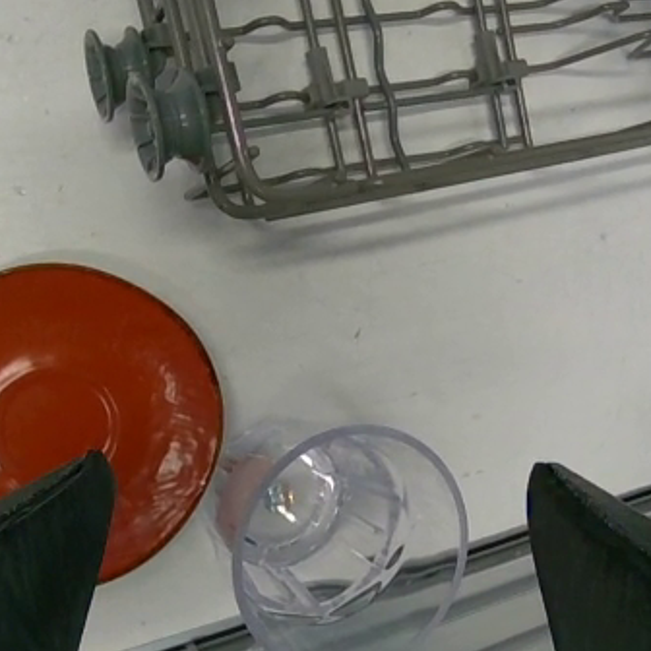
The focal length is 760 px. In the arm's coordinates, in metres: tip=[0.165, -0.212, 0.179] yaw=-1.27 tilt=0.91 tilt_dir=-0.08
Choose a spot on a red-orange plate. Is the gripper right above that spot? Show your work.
Red-orange plate: at (51, 361)
Spot straight below the gripper: (156, 408)
Error right in the image ~ -0.037 m
Error up in the image ~ 0.018 m
Image right, in the arm's axes = (cos(yaw), sin(yaw)) = (cos(-1.27), sin(-1.27)) = (0.296, -0.955)
Image up, in the arm's axes = (-sin(yaw), cos(yaw)) = (0.955, 0.296)
Move = error right * image right + error up * image up = -0.037 * (0.296, -0.955) + 0.018 * (0.955, 0.296) = (0.006, 0.041) m
Target = tip + move = (0.165, -0.212) + (0.006, 0.041) = (0.171, -0.171) m
Distance to move = sqrt(0.006**2 + 0.041**2) = 0.041 m
Lined up (within 0.02 m)? 0.041 >= 0.02, so no
